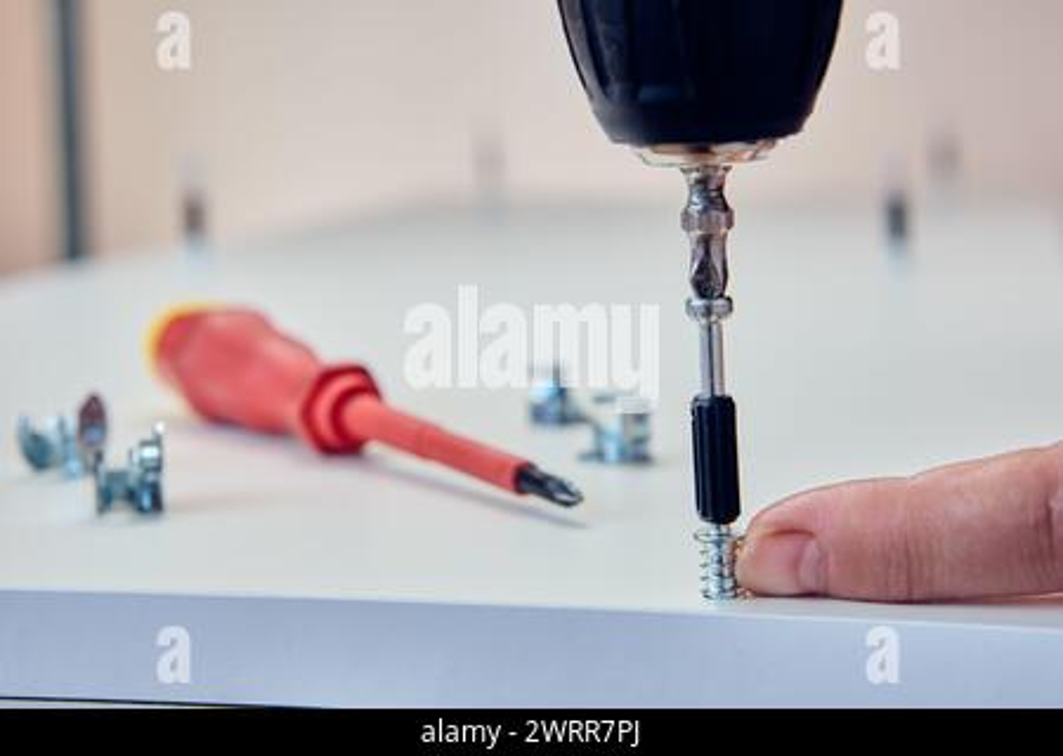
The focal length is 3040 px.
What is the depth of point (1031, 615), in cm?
42.4
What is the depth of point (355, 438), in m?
0.555
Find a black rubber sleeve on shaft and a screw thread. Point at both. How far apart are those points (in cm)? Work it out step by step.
Black rubber sleeve on shaft: at (716, 459), depth ≈ 43.1 cm
Screw thread: at (719, 561), depth ≈ 44.0 cm
Offset in the image plane ≈ 1.5 cm
Depth offset = 44.0 - 43.1 = 0.9 cm
Straight-line distance = √(offset in the image plane² + depth offset²) = √(1.5² + 0.9²) = 1.7 cm
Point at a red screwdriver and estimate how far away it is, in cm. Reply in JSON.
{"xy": [315, 398], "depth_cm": 56.2}
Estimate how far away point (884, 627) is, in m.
0.421
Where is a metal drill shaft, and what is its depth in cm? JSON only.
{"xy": [712, 398], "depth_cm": 42.9}
